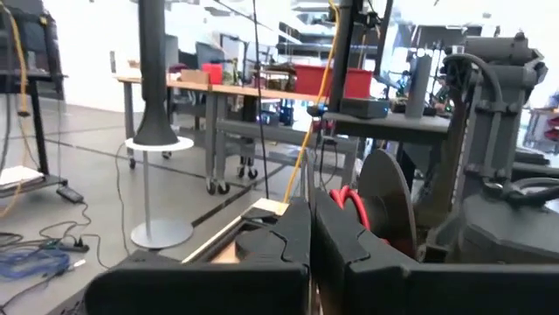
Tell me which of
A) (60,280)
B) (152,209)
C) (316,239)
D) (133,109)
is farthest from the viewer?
(133,109)

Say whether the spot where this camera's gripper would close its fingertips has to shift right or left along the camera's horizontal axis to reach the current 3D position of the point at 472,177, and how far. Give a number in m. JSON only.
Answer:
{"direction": "right", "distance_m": 0.170}

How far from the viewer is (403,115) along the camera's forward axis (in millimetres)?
1093

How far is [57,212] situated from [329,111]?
7.178 ft

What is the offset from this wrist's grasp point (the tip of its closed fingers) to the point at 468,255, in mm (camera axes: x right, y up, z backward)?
(107, -41, -66)

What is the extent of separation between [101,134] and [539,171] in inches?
185.69

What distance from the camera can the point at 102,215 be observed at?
2071 mm

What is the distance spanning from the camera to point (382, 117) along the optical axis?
87.9cm

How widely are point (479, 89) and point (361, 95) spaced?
1.680m

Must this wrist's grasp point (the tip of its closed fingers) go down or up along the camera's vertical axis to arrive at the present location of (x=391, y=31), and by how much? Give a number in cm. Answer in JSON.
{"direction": "up", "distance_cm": 38.3}

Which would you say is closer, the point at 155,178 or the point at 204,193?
the point at 204,193

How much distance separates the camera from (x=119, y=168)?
3.018m

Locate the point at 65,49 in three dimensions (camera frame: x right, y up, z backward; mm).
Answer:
(-3726, 1910, -4827)

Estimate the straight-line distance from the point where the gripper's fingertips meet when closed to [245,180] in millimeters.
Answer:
2922

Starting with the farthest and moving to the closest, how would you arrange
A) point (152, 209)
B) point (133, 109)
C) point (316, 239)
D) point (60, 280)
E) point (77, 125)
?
point (77, 125) > point (133, 109) > point (152, 209) > point (60, 280) > point (316, 239)

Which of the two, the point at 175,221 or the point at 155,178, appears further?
the point at 155,178

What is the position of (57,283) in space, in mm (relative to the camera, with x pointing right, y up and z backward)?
(-1125, -614, -1401)

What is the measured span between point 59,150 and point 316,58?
4.223 m

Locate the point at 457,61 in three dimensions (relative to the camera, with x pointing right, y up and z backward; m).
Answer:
(0.198, 0.111, -0.315)

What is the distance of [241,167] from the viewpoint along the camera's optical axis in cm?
307.6

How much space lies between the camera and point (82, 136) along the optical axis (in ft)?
12.701

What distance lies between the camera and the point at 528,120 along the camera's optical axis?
15.640ft

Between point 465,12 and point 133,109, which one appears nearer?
point 133,109

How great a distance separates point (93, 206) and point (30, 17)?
4.438ft

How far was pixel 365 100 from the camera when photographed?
2.792 feet

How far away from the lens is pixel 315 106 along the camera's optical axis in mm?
977

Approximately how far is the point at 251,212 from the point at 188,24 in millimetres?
5247
